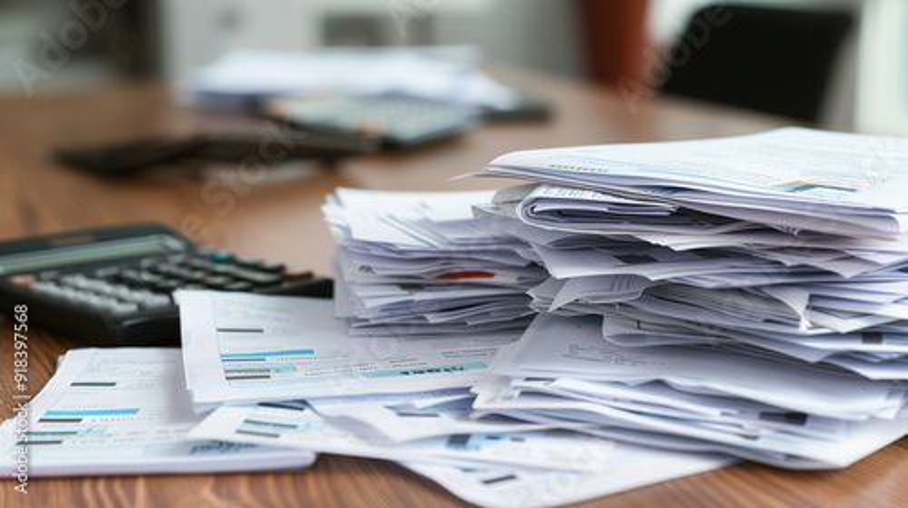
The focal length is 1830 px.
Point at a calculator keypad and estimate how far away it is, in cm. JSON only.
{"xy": [153, 280], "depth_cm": 100.1}
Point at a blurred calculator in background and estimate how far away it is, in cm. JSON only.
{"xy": [375, 117], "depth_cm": 162.2}
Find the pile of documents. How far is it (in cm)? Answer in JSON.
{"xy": [345, 75], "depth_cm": 192.2}
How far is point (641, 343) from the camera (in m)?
0.855
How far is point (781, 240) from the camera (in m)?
0.835
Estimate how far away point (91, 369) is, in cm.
90.2
